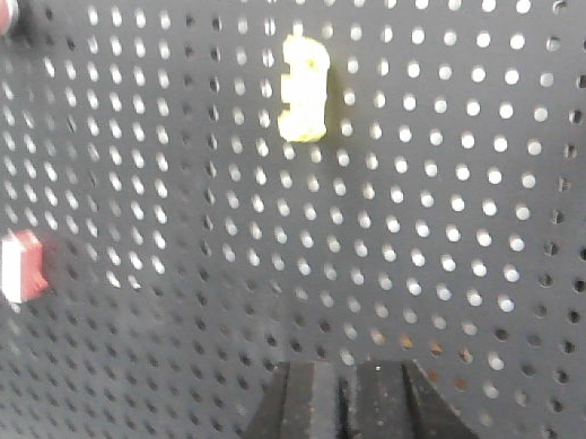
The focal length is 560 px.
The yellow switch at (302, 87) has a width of 2.3 centimetres.
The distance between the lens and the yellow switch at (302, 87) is 27.6 centimetres.
